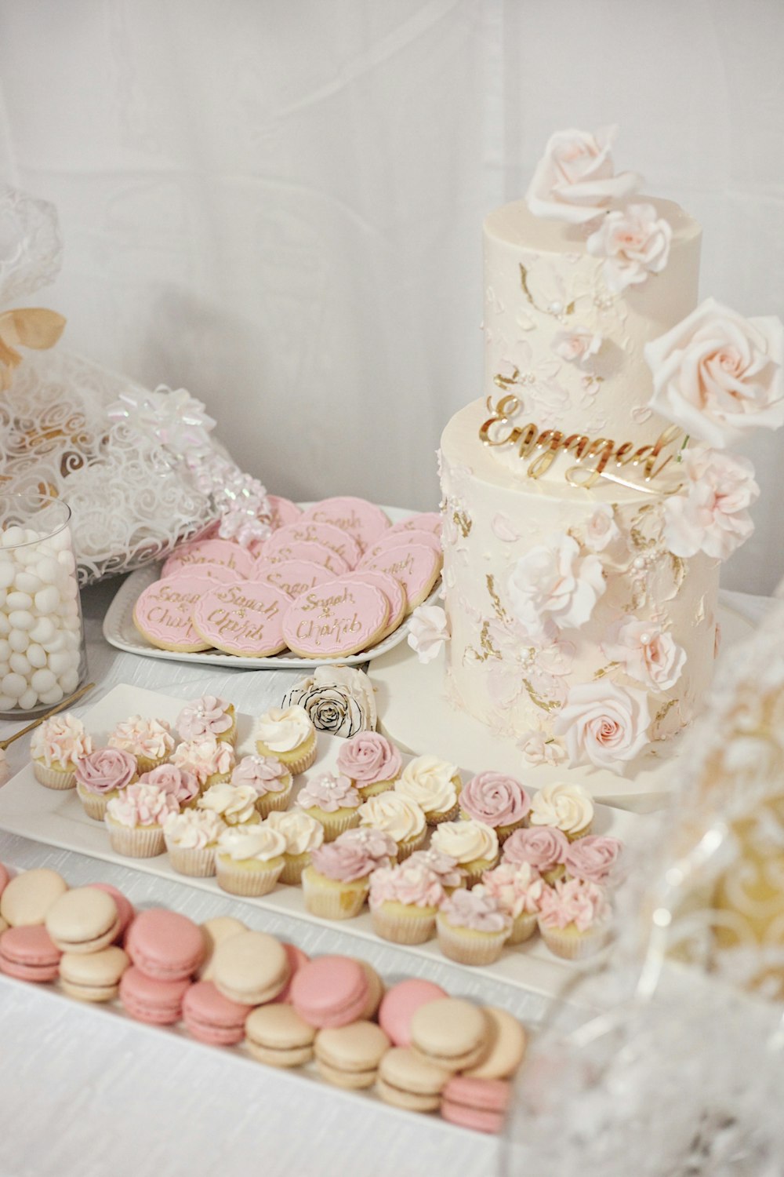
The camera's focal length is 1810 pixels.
Question: The macaron at <165, 944> less wide than 25 mm?
Answer: No.

Question: Check whether the width of the pink rosette cupcake at <59, 750> is under 40 mm.
Answer: No.

Question: need width of the frosted cupcake at <404, 903>
Report lengths in mm.
Answer: 45

Question: Which object lies further away from the lens, the white cake stand at <485, 750> or the cupcake with sugar flower topper at <516, 896>?
Answer: white cake stand

Question: what length is the cupcake with sugar flower topper at <516, 896>
Report lengths in mm.
Answer: 45

Question: depth from camera for the round pink cookie at <335, 618>
Report lengths in mm.
Answer: 1316

Question: Give me the depth of the frosted cupcake at <404, 903>. Report lengths in mm.
Answer: 1024

Question: Can you tell me whether the pink rosette cupcake at <59, 750> or the macaron at <165, 944> is closer to the camera?
Answer: macaron

